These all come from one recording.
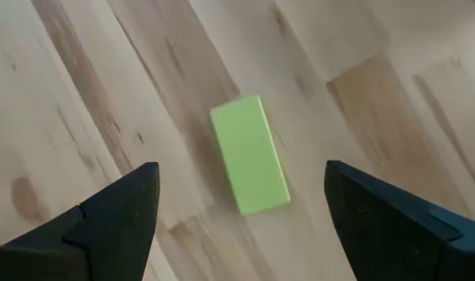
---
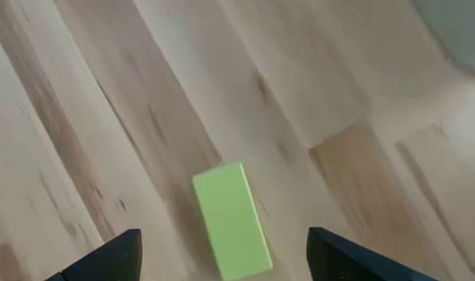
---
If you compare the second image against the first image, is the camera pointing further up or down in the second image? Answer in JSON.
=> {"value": "up"}
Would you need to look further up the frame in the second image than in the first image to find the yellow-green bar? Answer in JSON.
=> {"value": "no"}
